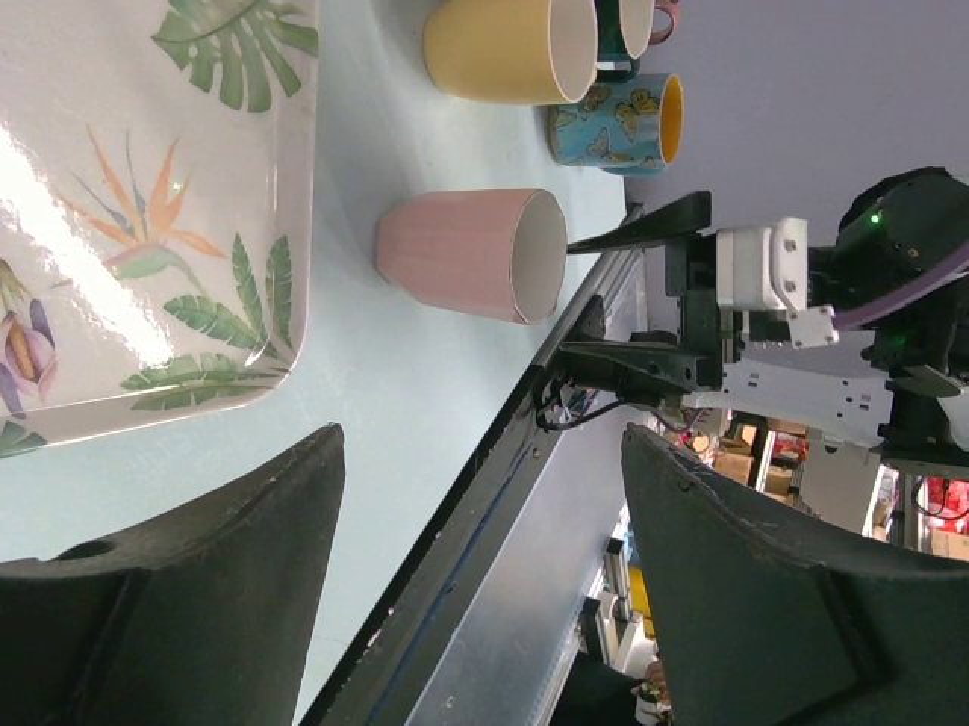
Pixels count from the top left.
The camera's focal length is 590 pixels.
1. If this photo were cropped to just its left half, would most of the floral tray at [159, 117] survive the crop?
Yes.
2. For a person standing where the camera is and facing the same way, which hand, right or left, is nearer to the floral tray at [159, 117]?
Left.
